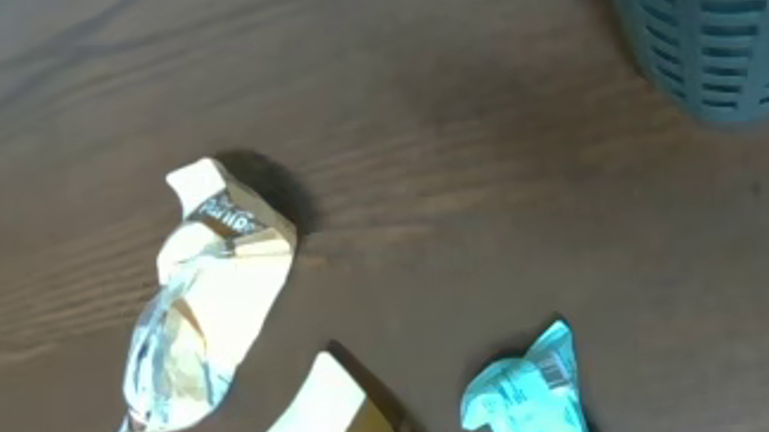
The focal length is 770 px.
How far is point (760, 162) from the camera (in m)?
0.425
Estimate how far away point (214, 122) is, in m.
0.573
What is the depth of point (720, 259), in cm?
41.9
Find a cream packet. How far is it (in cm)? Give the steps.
Pixel: (226, 255)
Opposite edges: (184, 426), (237, 183)
Apparent span = sqrt((237 - 184)^2 + (426 - 183)^2) = 249 px
Actual span: about 16.0 cm
Distance from the camera = focal length * actual span / apparent span = 770 * 16.0 / 249 = 49.5 cm
